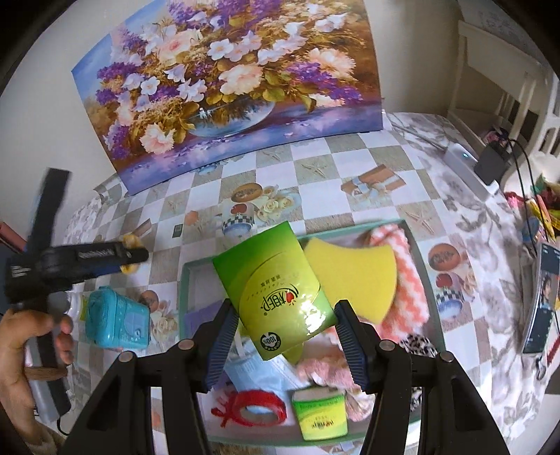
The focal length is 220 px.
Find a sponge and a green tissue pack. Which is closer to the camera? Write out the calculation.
Sponge: at (358, 275), depth: about 18.8 cm
Green tissue pack: at (273, 288), depth: about 10.6 cm
Depths: 10.6 < 18.8
Closer to the camera: green tissue pack
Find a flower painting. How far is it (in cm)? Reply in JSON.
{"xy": [191, 84], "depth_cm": 27.3}
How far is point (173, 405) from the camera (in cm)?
4.4
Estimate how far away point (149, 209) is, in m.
0.39
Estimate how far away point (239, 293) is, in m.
0.11
